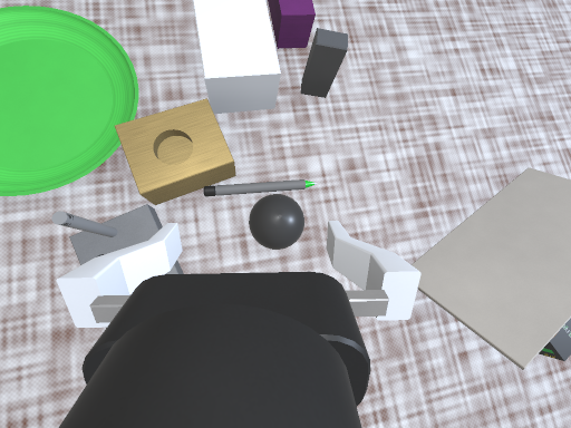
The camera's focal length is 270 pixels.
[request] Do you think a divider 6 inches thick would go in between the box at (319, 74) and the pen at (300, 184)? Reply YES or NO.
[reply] NO
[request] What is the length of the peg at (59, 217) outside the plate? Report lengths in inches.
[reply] 2
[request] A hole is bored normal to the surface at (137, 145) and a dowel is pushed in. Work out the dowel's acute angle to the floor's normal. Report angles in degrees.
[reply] 0
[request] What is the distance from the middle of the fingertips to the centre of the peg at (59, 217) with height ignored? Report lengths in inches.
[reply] 4
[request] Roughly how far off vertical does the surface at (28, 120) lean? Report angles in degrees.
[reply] 90
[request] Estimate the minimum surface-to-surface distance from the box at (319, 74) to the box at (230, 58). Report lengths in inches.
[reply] 1
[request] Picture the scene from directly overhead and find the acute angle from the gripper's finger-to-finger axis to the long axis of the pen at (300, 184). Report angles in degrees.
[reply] 6
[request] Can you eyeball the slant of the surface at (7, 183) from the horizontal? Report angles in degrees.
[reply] 22
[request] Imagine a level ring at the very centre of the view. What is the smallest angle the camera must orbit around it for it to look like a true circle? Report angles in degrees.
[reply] 14
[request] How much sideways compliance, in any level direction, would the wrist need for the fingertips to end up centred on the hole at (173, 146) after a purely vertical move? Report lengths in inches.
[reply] 3
